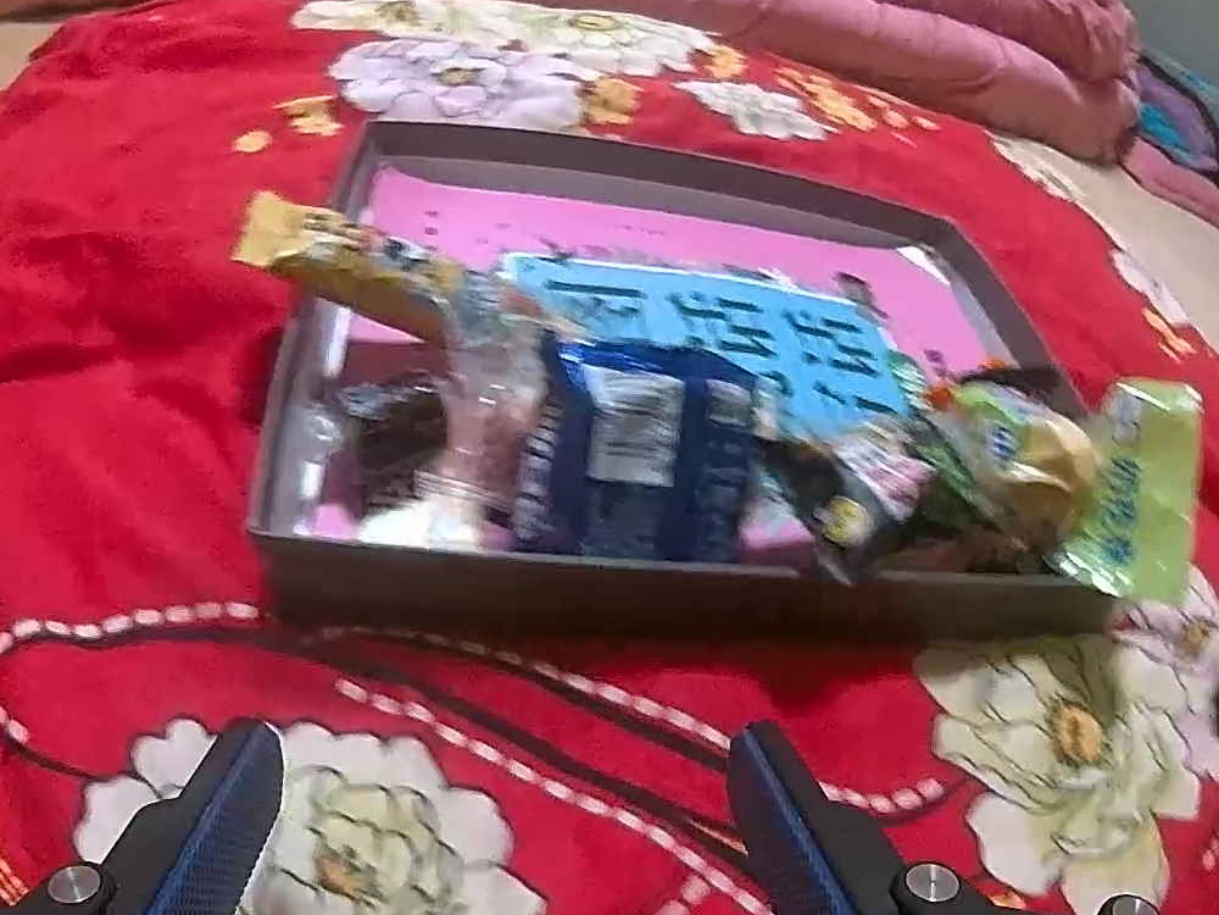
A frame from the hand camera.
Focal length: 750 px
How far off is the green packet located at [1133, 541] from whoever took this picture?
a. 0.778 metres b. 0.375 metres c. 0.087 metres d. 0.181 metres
d. 0.181 metres
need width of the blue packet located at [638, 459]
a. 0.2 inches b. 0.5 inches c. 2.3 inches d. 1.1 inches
c. 2.3 inches
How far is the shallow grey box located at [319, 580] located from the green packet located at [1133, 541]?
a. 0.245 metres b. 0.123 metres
a. 0.245 metres
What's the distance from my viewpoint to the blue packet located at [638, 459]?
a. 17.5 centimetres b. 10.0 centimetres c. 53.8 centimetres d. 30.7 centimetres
a. 17.5 centimetres
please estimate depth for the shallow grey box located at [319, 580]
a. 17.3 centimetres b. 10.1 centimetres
a. 17.3 centimetres
